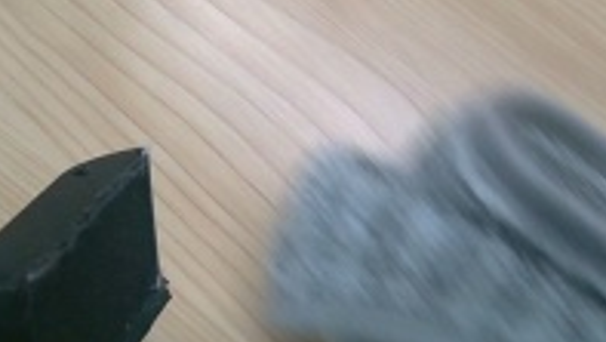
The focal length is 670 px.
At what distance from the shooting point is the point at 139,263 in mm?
91

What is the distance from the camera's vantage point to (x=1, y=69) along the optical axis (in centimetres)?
22.0

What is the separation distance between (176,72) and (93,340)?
0.469 feet

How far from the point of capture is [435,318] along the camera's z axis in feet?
0.573

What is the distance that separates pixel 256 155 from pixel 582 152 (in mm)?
94

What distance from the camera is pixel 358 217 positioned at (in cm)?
18.9

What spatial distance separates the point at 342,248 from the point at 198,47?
8.0 centimetres

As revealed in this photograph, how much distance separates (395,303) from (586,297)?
0.050 metres

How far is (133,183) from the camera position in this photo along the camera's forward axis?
3.56 inches

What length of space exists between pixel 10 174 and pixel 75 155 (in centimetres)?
2.0

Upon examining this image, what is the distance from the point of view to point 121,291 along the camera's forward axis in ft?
0.280

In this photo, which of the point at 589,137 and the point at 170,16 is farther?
the point at 170,16

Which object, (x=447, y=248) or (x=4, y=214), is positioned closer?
(x=447, y=248)

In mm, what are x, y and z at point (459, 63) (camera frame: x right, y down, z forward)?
(48, -33, 200)

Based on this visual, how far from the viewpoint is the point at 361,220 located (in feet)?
0.618

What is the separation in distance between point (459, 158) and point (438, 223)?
2.0cm

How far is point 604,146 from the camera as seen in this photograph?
0.186 m

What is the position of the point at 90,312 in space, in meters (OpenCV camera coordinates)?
(-0.024, 0.016, 0.078)

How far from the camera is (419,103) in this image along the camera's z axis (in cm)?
19.8

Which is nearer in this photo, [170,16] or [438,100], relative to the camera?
[438,100]

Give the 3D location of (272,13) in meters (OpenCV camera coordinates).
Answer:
(-0.009, -0.050, 0.214)
